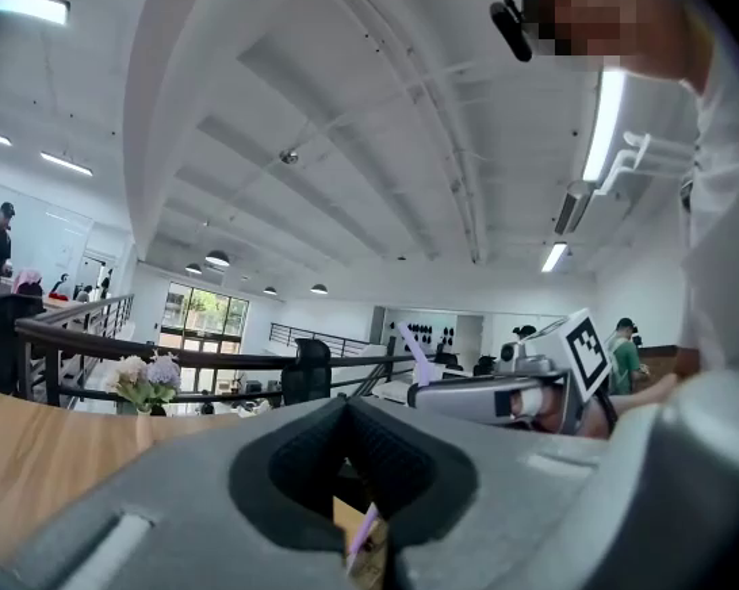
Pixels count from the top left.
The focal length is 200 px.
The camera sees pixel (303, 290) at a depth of 7.48 m.
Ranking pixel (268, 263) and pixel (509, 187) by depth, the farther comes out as pixel (268, 263).
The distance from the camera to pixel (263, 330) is 6.99 m.
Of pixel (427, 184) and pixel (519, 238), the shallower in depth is pixel (427, 184).
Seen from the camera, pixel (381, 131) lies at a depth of 2.26 m.
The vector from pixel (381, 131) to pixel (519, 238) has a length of 3.58 m.
